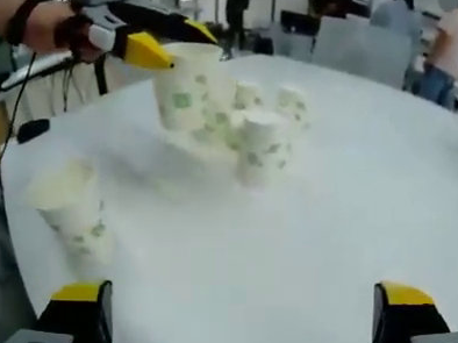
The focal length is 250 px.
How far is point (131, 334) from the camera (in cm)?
15.4
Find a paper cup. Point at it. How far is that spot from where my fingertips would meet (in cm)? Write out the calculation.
Where the fingertips would meet: pixel (260, 277), depth: about 12.8 cm
Paper cup: pixel (265, 149), depth: about 28.2 cm
Forward = object depth - fingertip depth = 28.2 - 12.8 = 15.4 cm
Right of the fingertips: about 1.8 cm
Down from the fingertips: about -8.7 cm
Straight-line distance = sqrt(forward^2 + right^2 + down^2) = sqrt(15.4^2 + 1.8^2 + (-8.7)^2) = 17.8 cm
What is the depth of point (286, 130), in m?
0.287
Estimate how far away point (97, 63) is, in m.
0.681
